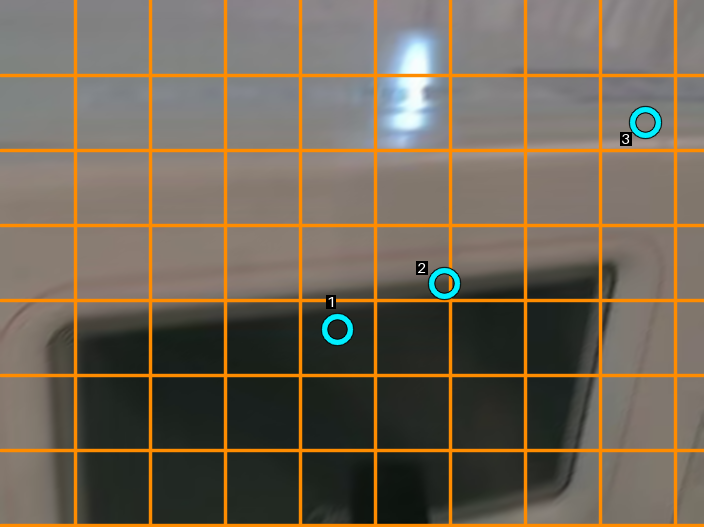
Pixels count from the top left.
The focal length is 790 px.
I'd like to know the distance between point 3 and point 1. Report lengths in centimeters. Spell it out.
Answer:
sixteen centimetres
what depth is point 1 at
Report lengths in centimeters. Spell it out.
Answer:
twenty-nine centimetres
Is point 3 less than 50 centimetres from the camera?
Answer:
yes
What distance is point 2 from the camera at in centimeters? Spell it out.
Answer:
thirty centimetres
